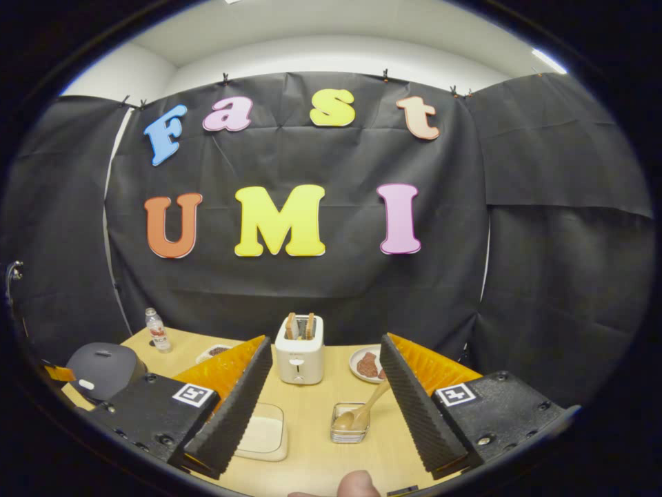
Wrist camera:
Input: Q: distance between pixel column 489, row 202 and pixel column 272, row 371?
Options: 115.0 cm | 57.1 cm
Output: 115.0 cm
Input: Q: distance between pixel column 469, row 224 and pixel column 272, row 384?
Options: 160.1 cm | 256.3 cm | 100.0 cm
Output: 100.0 cm
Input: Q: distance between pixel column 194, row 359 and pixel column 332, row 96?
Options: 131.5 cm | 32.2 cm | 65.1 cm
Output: 131.5 cm
